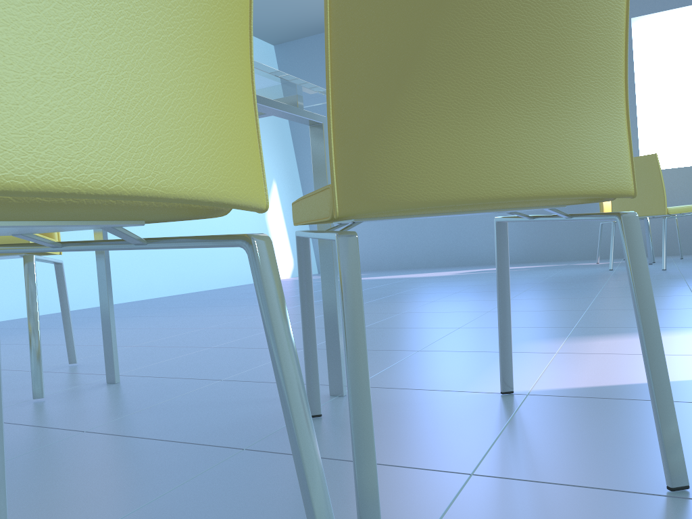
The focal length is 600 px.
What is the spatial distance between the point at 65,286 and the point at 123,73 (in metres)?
1.59

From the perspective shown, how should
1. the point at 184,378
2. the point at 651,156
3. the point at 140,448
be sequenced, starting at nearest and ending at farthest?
1. the point at 140,448
2. the point at 184,378
3. the point at 651,156

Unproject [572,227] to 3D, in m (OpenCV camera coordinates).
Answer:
(1.98, -0.28, 5.24)

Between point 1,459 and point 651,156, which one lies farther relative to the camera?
point 651,156

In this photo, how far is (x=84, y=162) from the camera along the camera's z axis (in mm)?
291

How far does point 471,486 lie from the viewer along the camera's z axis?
72 centimetres

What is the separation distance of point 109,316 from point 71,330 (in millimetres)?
382

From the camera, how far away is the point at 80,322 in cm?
305

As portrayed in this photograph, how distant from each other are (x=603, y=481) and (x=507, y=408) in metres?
0.32

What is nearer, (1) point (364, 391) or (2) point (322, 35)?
(1) point (364, 391)

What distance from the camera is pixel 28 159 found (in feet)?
0.87

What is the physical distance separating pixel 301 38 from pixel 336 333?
226 inches

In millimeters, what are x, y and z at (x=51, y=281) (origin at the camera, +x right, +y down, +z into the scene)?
(-1846, 138, 3760)

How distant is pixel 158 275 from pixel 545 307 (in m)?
3.11

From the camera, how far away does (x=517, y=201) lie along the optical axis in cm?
70

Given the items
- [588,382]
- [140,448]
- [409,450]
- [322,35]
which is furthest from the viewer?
[322,35]

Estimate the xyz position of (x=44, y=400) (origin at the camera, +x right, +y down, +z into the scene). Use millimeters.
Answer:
(-679, 317, 1349)

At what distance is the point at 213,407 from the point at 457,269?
13.8 ft

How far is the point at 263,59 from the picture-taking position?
20.6 feet

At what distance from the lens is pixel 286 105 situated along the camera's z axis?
1.05 metres

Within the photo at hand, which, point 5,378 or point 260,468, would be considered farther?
point 5,378

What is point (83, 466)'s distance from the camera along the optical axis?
2.92 feet

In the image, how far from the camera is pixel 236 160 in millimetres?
409
